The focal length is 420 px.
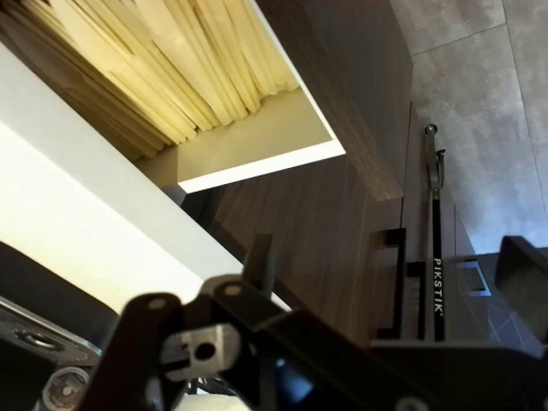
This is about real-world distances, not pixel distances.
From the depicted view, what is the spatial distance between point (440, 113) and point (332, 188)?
0.761m

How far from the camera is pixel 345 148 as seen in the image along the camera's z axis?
0.783 ft

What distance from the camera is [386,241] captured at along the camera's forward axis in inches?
29.81

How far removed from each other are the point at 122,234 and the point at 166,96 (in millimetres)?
121

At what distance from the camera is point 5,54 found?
0.790ft

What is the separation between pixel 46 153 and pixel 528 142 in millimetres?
1305

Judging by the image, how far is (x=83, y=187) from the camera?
0.264 metres

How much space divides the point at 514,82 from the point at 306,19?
3.601 ft

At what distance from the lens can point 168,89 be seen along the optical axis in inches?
13.41

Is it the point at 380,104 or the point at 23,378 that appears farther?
the point at 23,378

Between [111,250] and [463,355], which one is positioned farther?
[111,250]

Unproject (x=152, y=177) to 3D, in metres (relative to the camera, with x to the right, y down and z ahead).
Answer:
(-0.104, -0.024, 0.369)

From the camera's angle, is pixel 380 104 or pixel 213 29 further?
pixel 213 29

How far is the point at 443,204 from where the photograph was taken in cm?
114.0

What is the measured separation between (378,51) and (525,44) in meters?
0.943

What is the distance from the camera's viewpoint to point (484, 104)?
113.8 cm

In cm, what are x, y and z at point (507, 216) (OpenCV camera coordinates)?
(84.1, 3.8, 145.2)

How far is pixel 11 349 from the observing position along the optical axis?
47.3 centimetres

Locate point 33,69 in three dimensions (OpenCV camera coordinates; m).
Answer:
(-0.187, -0.107, 0.344)

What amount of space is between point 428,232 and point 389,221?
28.8 cm

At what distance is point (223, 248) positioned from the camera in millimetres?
349

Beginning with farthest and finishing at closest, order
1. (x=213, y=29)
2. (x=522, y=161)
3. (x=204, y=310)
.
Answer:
1. (x=522, y=161)
2. (x=213, y=29)
3. (x=204, y=310)

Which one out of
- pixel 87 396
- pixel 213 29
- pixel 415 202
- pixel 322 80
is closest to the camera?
pixel 87 396
